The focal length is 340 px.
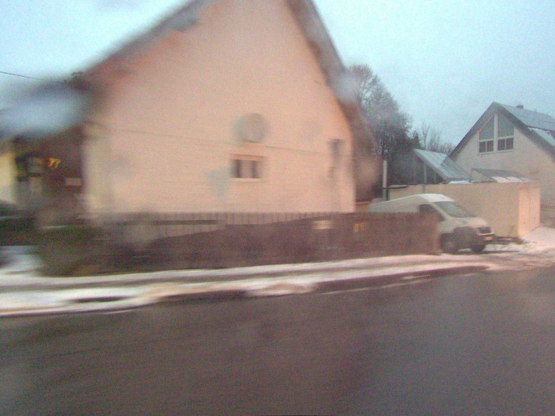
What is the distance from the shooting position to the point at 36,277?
691 cm

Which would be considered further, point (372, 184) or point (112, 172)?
point (372, 184)

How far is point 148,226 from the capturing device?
7.99 metres

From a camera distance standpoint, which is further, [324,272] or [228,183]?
[228,183]

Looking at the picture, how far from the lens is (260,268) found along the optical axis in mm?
7777

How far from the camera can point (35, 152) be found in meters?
10.9

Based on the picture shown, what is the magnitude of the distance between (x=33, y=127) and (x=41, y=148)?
1.34 m

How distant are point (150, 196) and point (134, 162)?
0.80 meters

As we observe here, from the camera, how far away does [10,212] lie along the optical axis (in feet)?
28.9

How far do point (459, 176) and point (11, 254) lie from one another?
54.3ft

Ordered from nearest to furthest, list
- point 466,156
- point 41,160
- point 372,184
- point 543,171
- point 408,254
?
point 408,254 → point 41,160 → point 372,184 → point 543,171 → point 466,156

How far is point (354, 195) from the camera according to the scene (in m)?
17.6

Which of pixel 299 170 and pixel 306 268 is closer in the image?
pixel 306 268

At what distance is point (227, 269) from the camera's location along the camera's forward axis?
766 cm

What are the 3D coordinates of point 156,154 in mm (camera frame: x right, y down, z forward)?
(-2801, -1192, 8112)

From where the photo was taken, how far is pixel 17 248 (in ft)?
30.0

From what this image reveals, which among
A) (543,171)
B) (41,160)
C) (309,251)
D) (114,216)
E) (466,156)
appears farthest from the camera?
(466,156)

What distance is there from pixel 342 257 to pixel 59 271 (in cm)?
628

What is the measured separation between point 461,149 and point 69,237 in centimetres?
3637

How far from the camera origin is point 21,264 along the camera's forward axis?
24.5 feet

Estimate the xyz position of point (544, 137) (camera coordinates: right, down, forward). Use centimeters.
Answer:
(2292, -578, 2806)

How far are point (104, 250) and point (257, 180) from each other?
15.0ft

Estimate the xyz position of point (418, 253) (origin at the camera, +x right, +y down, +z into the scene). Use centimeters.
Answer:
(418, 130, 990)
